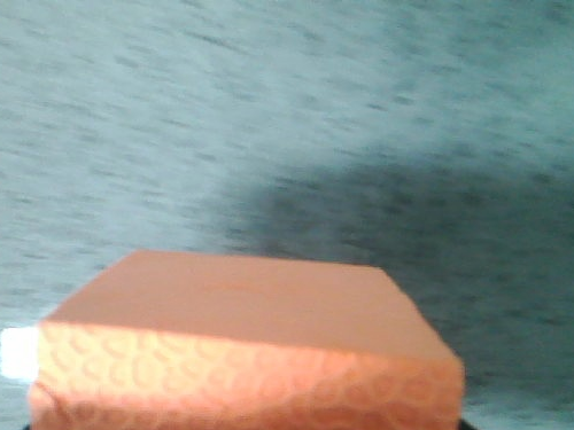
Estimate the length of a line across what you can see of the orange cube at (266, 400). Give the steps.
True size ≈ 6.1 cm
Edge pixels: (29, 400), (460, 400)
Size in pixels = 460 - 29 = 431 px
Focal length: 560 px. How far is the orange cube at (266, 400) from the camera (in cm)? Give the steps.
Distance = focal length * true size / size in pixels = 560 * 6.1 / 431 = 7.9 cm
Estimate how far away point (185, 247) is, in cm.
18.4
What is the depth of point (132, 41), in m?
0.181
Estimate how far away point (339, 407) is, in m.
0.079
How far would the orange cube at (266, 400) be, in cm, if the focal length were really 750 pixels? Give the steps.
Distance = focal length * true size / size in pixels = 750 * 6.1 / 431 = 10.6 cm
